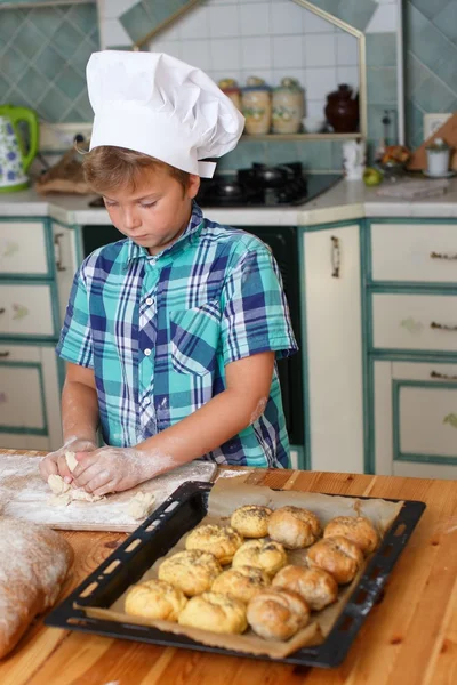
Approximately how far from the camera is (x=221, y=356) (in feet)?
5.26

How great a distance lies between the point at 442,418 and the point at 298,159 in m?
0.99

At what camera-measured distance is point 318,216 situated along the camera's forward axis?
2705 millimetres

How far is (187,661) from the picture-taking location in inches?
38.8

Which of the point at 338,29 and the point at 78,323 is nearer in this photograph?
the point at 78,323

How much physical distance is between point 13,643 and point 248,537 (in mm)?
294

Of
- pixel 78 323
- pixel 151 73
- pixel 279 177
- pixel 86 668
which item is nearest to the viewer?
pixel 86 668

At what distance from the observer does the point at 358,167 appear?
317 cm

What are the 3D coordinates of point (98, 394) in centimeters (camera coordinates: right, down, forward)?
(-22, 9, 170)

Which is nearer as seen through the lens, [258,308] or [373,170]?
[258,308]

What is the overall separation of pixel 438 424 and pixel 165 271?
4.88 feet

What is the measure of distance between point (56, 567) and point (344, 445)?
187 centimetres

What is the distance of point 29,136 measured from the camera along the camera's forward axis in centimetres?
356

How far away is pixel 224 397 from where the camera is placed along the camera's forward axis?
152cm

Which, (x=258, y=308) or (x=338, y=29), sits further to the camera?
(x=338, y=29)

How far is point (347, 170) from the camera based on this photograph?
3.17m

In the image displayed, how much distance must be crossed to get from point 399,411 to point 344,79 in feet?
3.58

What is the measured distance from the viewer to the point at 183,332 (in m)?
1.58

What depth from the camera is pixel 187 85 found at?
57.4 inches

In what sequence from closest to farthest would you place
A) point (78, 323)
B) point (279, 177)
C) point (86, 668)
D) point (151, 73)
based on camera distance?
1. point (86, 668)
2. point (151, 73)
3. point (78, 323)
4. point (279, 177)

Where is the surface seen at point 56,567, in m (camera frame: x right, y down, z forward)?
(-0.19, 0.25, 1.13)

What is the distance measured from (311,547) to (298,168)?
2214 mm

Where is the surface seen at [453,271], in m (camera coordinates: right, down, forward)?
(0.60, -0.19, 2.73)
